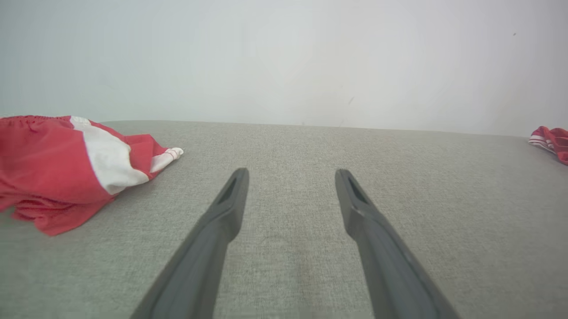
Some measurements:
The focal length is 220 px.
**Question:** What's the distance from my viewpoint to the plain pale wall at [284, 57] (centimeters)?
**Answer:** 48.4 centimeters.

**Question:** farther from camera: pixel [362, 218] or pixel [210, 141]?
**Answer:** Pixel [210, 141].

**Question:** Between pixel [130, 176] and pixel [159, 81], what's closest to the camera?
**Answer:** Pixel [130, 176].

